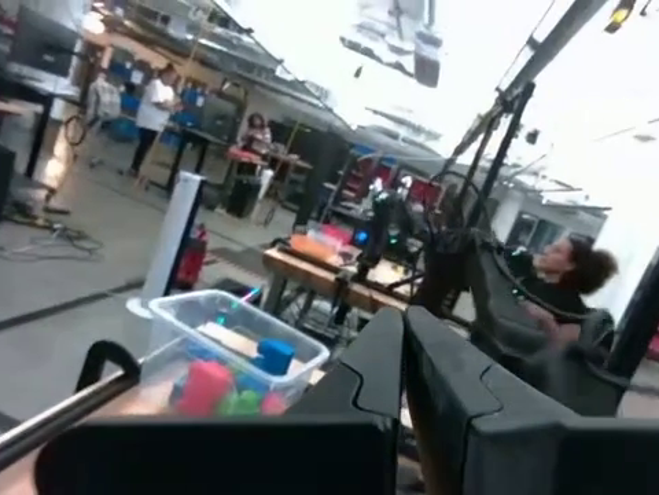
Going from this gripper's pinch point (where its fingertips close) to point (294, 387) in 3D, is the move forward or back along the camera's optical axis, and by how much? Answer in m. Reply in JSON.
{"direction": "forward", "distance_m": 0.568}

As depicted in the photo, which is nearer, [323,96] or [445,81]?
[445,81]

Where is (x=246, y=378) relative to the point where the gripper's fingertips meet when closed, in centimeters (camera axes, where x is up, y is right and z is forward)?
(-16.0, -13.1, 51.1)

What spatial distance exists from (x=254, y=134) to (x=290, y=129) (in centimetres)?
43.9

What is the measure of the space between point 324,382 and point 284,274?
1883 mm

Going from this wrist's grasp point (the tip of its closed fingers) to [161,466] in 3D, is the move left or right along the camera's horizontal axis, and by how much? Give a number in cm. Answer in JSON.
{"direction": "left", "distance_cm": 3.2}

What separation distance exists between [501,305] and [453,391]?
0.436m

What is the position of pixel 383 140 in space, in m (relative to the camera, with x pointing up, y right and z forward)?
(1.173, 0.606, 4.885)

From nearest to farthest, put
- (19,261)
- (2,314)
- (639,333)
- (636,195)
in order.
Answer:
1. (639,333)
2. (2,314)
3. (19,261)
4. (636,195)

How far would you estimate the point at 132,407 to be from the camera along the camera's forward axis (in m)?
0.675

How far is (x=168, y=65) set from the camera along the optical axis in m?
5.065

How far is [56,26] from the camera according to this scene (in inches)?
140.81

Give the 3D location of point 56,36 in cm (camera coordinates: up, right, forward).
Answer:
(163.6, -210.5, 360.6)

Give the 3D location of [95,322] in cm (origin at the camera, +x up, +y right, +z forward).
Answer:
(-42.0, -130.6, 258.4)

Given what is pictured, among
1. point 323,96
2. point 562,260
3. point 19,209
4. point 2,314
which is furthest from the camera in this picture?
point 323,96

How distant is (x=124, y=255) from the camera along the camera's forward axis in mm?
3686

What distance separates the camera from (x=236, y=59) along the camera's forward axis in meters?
5.202

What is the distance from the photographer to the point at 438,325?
0.091 meters

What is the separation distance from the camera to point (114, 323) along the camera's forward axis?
8.651 ft

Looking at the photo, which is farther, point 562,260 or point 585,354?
point 562,260

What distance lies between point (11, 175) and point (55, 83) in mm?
971

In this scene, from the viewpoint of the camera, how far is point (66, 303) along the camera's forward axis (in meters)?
2.672

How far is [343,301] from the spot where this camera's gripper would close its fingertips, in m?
1.804

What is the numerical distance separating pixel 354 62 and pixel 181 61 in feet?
6.393

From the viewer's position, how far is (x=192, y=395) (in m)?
0.663

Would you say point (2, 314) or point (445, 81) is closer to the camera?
point (2, 314)

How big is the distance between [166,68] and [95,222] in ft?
6.551
